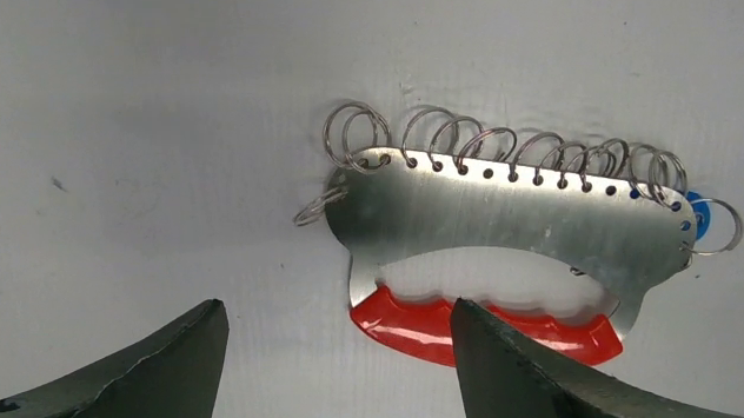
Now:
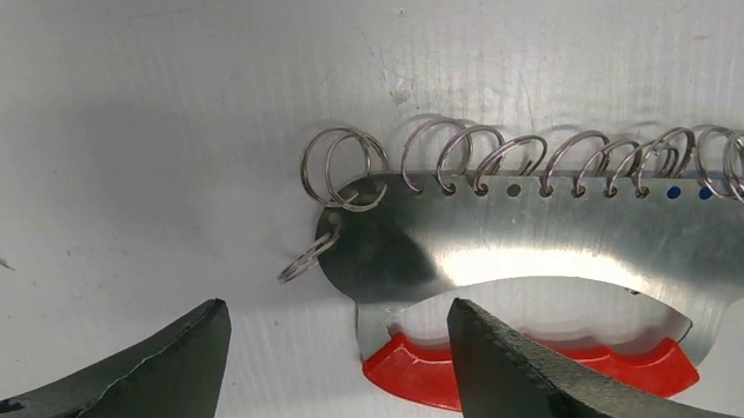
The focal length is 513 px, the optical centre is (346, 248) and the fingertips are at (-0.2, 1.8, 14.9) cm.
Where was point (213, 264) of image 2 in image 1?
[238, 204]
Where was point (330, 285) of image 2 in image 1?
[332, 235]
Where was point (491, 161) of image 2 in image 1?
[472, 145]
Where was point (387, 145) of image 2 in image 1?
[393, 124]
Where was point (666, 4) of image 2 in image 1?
[613, 45]
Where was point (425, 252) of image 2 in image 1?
[413, 217]
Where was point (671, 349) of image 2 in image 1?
[601, 322]
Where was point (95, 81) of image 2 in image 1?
[164, 46]
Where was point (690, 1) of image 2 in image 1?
[630, 46]
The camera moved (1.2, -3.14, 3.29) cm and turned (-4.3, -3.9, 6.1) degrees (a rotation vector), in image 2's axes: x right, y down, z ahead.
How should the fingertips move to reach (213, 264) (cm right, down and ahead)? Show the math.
Match in image 1: (238, 204)
Lens distortion: small
Corrected for the turn = (238, 204) rotated by (4.3, 3.9, -6.1) degrees = (267, 176)
Disparity in y = 176 - 264 = -88 px
Pixels from centre = 176 - 248 = -72 px
Depth = (focal length * move down - pixels from centre * move ahead) / disparity = (513 * (-3.14) - (-72) * 3.29) / (-88) = (-1610.82 - (-236.88)) / (-88) = -1373.94 / (-88) = 15.6 cm
Right of the camera = (x - centre x) * depth / focal length = (213 - 346) * 15.6 / 513 = -4.0 cm
Down from the camera = (y - centre y) * depth / focal length = (264 - 248) * 15.6 / 513 = 0.5 cm
Offset = (right, down, depth) - fingertips = (-4.0, 0.5, 15.6) - (-0.2, 1.8, 14.9) = (-3.8, -1.3, 0.7) cm
Between the fingers? maybe
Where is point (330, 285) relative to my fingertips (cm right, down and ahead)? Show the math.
Match in image 1: (332, 235)
Lens distortion: small
Corrected for the turn = (332, 235) rotated by (4.3, 3.9, -6.1) degrees = (364, 196)
Disparity in y = 196 - 285 = -89 px
Pixels from centre = 196 - 248 = -52 px
Depth = (focal length * move down - pixels from centre * move ahead) / disparity = (513 * (-3.14) - (-52) * 3.29) / (-89) = (-1610.82 - (-171.08)) / (-89) = -1439.74 / (-89) = 16.2 cm
Right of the camera = (x - centre x) * depth / focal length = (330 - 346) * 16.2 / 513 = -0.5 cm
Down from the camera = (y - centre y) * depth / focal length = (285 - 248) * 16.2 / 513 = 1.2 cm
Offset = (right, down, depth) - fingertips = (-0.5, 1.2, 16.2) - (-0.2, 1.8, 14.9) = (-0.3, -0.6, 1.3) cm
Between the fingers? maybe
